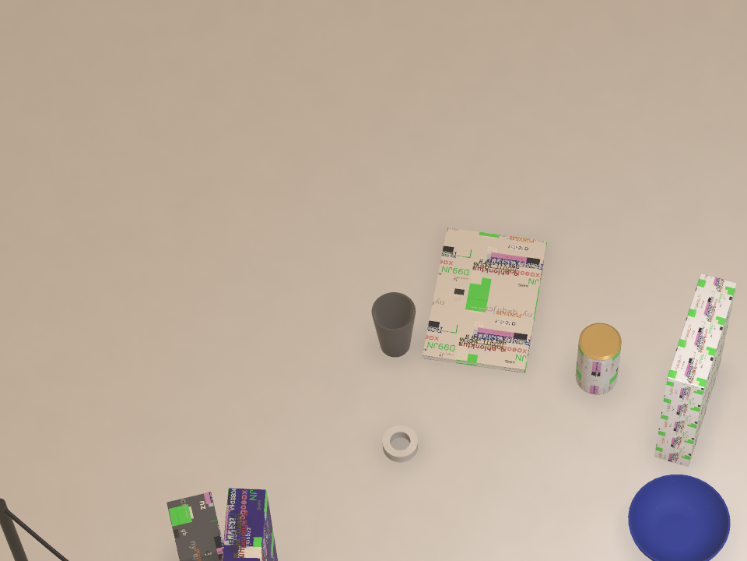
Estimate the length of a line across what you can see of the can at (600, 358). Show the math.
Physical size ≈ 6.4 cm
Endpoints: (577, 356), (618, 361)
Size in the image = √((618 - 577)² + (361 - 356)²) = 41 px
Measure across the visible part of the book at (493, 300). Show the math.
Physical size ≈ 16.5 cm
Endpoints: (435, 291), (536, 308)
Size in the image = √((536 - 435)² + (308 - 291)²) = 102 px
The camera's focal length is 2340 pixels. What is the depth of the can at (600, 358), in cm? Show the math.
Depth = focal length · physical size / size in the image = 2340 · 6.4 / 41 = 365.3 cm
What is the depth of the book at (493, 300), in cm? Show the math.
Depth = focal length · physical size / size in the image = 2340 · 16.5 / 102 = 378.5 cm
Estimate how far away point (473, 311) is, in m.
3.78
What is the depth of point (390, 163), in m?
3.94
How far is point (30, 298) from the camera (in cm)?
383.2
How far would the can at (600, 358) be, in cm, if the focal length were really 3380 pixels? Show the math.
Depth = focal length · physical size / size in the image = 3380 · 6.4 / 41 = 527.6 cm
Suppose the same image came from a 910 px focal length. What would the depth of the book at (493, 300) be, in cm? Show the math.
Depth = focal length · physical size / size in the image = 910 · 16.5 / 102 = 147.2 cm
